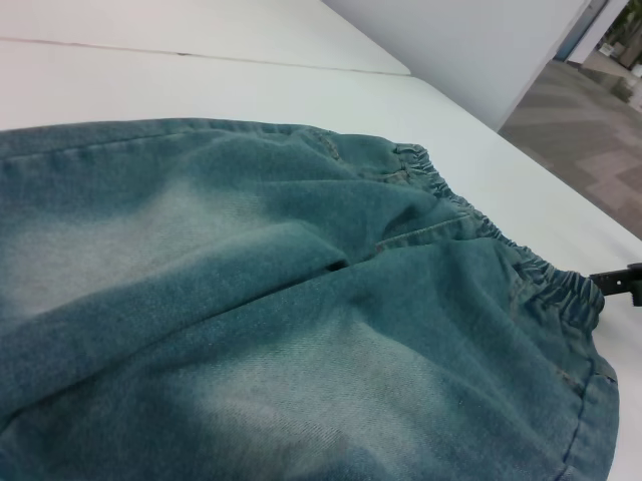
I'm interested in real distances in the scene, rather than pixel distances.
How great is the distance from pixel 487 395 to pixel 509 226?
11.25 inches

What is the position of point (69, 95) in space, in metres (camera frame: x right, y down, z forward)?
(-0.165, -0.100, 0.416)

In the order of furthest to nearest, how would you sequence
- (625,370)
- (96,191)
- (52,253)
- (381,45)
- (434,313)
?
(381,45)
(625,370)
(434,313)
(96,191)
(52,253)

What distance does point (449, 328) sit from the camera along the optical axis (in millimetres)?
399

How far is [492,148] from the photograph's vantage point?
0.812 metres

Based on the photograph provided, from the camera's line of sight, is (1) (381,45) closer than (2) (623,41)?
Yes

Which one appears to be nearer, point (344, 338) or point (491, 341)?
point (344, 338)

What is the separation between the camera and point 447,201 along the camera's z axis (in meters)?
0.503

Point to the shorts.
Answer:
(302, 332)

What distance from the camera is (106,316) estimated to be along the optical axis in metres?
0.225

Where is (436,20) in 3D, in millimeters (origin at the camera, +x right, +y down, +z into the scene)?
(195, -359, 985)

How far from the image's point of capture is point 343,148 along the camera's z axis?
51.6 centimetres

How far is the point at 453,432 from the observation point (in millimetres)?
324

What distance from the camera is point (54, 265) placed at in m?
0.291

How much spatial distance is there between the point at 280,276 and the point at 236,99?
279mm

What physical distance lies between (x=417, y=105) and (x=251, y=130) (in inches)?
15.41

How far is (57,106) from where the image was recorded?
398mm

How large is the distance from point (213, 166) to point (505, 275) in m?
0.233

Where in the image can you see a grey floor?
(592, 131)
